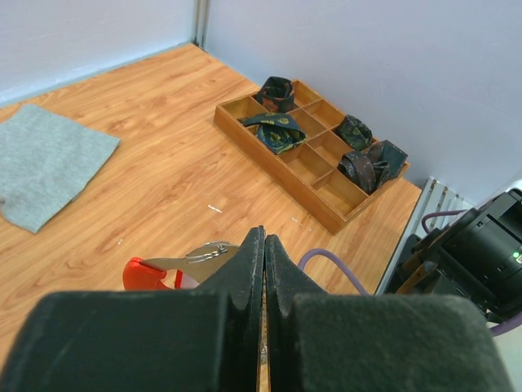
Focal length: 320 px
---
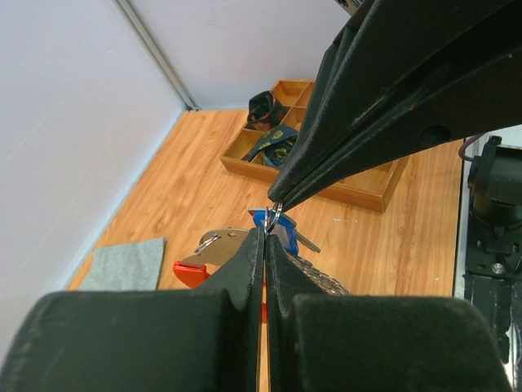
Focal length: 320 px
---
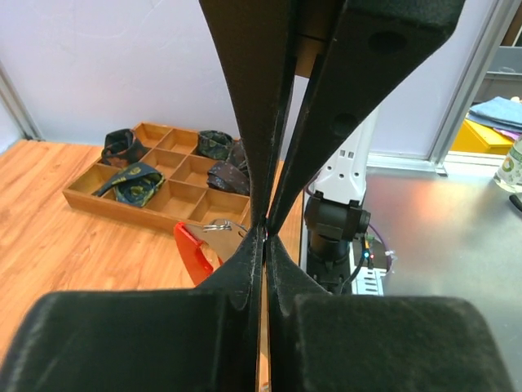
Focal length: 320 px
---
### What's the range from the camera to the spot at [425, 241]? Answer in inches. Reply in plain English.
I'd estimate 22.3 in.

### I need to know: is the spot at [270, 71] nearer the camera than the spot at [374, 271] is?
yes

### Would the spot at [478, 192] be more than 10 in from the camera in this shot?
yes

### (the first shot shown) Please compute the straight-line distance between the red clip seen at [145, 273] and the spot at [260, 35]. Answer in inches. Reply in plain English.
About 30.9 in.

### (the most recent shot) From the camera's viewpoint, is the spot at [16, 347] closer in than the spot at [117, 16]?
yes

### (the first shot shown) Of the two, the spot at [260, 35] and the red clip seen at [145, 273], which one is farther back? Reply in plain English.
the spot at [260, 35]

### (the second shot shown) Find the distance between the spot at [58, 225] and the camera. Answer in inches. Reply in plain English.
The camera is 26.5 in from the spot at [58, 225].

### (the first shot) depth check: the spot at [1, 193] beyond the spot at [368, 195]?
no

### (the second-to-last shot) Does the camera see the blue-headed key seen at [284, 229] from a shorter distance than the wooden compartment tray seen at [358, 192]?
yes

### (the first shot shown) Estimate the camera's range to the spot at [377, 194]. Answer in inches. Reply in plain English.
The camera is 23.7 in from the spot at [377, 194].

